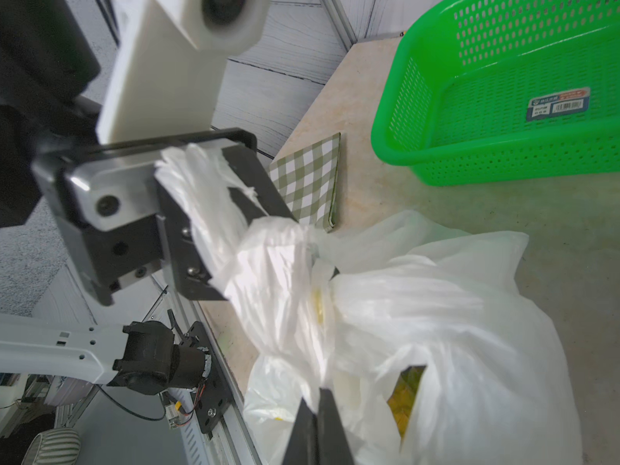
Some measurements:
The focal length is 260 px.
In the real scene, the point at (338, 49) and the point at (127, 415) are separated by 37.3 in, point to point.
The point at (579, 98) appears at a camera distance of 11.5 in.
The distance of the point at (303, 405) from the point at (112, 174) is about 3.7 in.
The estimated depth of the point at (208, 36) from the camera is 3.5 in.
